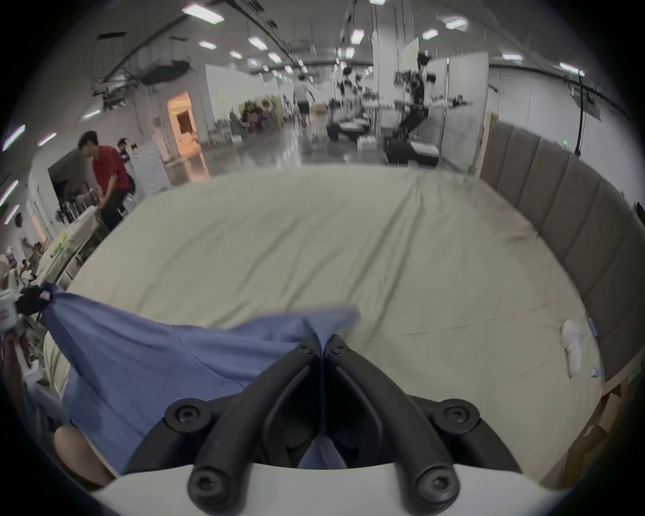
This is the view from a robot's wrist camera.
From the viewpoint, the spot at <421, 261> is farther than the spot at <191, 313> by approximately 0.07 m.
Weighing the spot at <157, 272> against the spot at <217, 110> for camera distance, the nearer is the spot at <157, 272>.
In this image, the depth of the spot at <465, 152> is roughly 1.82 m.
